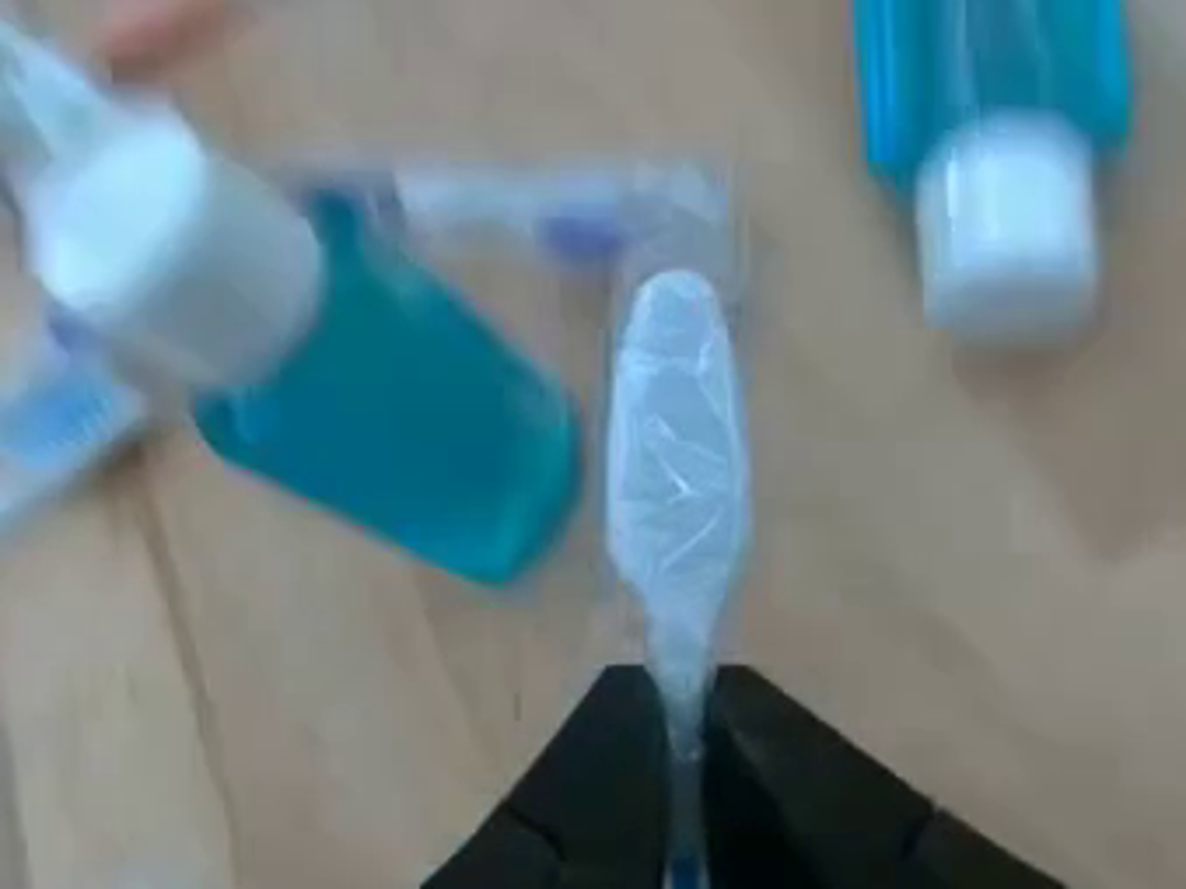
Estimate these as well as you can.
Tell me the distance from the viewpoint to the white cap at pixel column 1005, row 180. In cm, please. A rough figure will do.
About 15 cm.

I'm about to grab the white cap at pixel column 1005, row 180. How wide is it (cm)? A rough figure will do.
About 2 cm.

